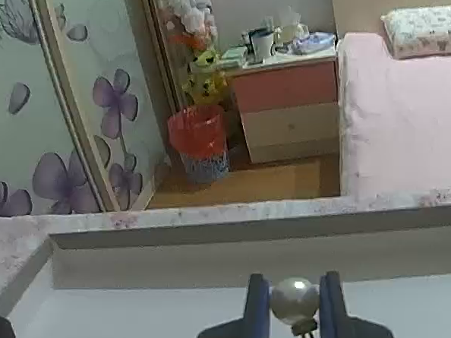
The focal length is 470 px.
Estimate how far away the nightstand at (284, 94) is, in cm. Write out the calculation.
True size ~ 46.2 cm
Endpoints: (279, 54), (294, 157)
Size in pixels = sqrt((294 - 279)**2 + (157 - 54)**2) = 104 px
Depth = focal length * true size / size in pixels = 470 * 46.2 / 104 = 208.8 cm
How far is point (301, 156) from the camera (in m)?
2.08
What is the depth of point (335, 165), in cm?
198.4
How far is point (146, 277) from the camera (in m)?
0.31
